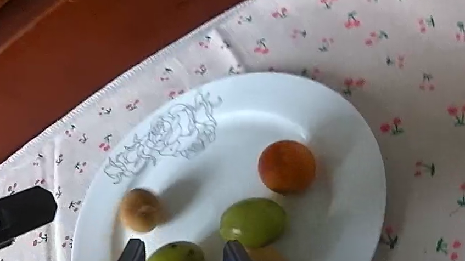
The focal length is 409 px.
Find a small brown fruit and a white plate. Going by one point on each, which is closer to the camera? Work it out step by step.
Small brown fruit: at (140, 209), depth ≈ 25.1 cm
White plate: at (344, 125), depth ≈ 22.0 cm
Compare the depths: 22.0 < 25.1
Closer: white plate
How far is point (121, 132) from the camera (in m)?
0.34
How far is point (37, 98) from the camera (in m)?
0.38
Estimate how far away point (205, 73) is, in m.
0.33
